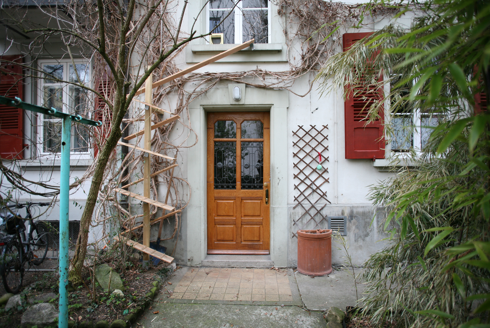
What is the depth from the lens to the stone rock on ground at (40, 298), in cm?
266.4
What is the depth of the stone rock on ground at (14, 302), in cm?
255.5
